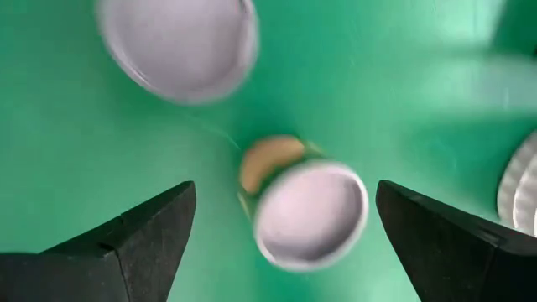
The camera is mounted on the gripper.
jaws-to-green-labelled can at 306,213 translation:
1.2cm to the right / 3.2cm down / 3.6cm forward.
